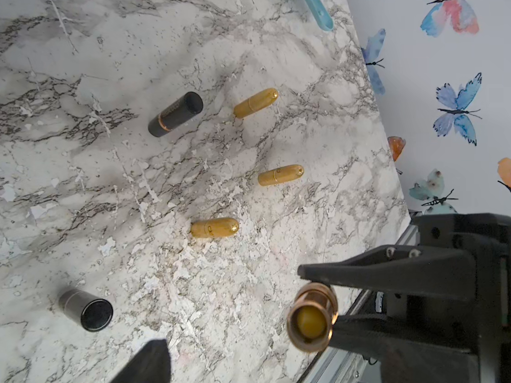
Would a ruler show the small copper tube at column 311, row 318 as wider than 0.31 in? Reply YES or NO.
YES

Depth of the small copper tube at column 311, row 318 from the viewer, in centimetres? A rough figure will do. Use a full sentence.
The depth of the small copper tube at column 311, row 318 is 13 cm.

